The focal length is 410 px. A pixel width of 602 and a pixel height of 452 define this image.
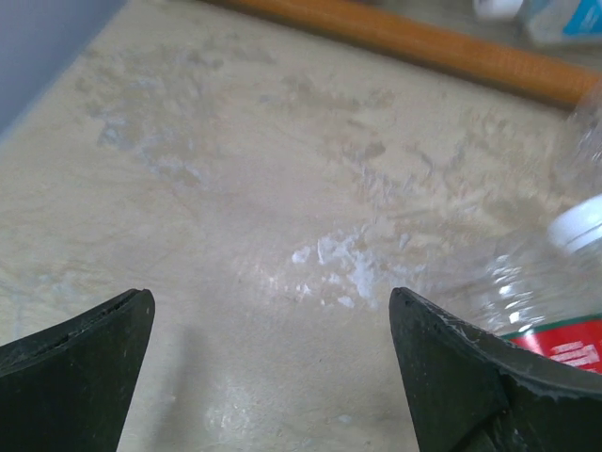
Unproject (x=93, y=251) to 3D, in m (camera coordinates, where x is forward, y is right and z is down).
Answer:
(0.204, -0.107, 0.013)

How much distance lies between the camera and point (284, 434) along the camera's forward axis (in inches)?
6.71

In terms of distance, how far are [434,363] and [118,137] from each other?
0.214m

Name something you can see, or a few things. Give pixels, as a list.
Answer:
- white-capped clear bottle (600, 221)

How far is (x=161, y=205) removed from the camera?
0.218 m

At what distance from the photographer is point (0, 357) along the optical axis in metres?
0.080

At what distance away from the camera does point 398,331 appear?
139 millimetres

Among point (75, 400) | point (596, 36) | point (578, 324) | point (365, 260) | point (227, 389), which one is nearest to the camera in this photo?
point (75, 400)

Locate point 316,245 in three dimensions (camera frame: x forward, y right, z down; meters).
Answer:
(0.211, 0.008, 0.010)

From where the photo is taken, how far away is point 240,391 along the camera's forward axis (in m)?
0.177

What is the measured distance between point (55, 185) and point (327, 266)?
6.22 inches

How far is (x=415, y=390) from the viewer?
12.1 cm

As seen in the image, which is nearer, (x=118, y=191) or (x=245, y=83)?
(x=118, y=191)

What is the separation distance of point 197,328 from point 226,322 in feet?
0.045

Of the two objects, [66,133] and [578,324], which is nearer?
[578,324]

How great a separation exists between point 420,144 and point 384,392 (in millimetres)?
142

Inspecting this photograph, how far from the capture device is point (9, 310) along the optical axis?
7.43 inches

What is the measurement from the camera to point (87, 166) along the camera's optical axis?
0.228 metres
